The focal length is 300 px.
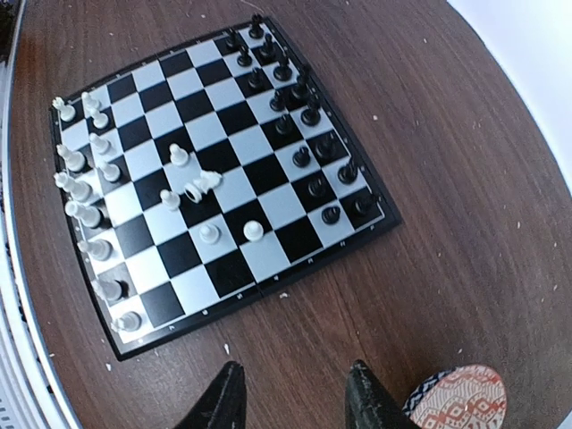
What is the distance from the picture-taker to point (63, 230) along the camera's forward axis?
24.3cm

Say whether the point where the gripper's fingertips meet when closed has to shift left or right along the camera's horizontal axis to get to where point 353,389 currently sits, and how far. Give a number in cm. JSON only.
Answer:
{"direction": "right", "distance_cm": 1.7}

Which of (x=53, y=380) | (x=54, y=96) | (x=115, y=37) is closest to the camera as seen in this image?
(x=53, y=380)

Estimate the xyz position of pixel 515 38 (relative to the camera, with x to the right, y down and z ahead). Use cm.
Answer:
(36.3, -28.0, 34.0)

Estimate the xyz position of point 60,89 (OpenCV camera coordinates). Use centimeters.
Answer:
(-28.3, -15.1, 27.7)

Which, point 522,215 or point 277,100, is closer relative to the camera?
point 277,100

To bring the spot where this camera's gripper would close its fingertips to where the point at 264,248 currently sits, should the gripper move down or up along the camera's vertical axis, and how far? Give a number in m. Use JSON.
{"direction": "up", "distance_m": 0.025}

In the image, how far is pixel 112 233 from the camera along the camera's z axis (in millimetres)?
234

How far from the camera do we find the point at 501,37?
36.2 centimetres

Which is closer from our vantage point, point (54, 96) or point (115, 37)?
point (54, 96)

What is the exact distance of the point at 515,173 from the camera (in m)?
0.32

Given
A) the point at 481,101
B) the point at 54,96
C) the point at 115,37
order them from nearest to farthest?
1. the point at 54,96
2. the point at 115,37
3. the point at 481,101

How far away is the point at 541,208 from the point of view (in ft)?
1.04

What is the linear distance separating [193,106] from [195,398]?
0.27 meters

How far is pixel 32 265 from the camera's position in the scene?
230 millimetres

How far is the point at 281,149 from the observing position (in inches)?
10.60

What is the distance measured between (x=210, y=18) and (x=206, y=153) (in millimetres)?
204

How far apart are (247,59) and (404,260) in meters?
0.26

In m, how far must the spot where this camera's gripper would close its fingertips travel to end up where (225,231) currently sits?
0.17

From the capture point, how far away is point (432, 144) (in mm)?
312

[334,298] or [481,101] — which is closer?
[334,298]

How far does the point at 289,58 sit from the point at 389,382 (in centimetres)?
34.2

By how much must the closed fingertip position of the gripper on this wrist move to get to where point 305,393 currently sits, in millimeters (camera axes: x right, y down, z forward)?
(11, 107, 145)

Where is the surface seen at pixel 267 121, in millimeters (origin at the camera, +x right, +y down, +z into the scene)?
(-21, -84, 274)

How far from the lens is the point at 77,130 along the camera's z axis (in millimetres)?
251

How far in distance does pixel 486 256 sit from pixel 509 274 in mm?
45

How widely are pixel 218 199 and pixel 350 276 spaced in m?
0.14
